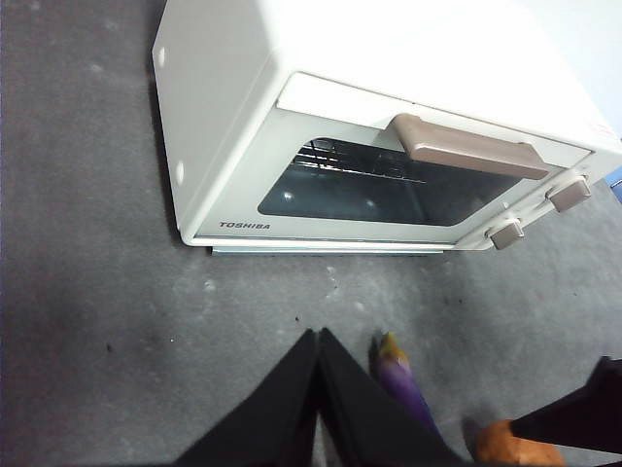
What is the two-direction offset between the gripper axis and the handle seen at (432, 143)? Right: 64 mm, then up: 31 mm.
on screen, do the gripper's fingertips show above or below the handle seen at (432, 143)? Below.
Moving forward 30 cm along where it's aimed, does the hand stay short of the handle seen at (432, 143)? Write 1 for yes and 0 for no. 0
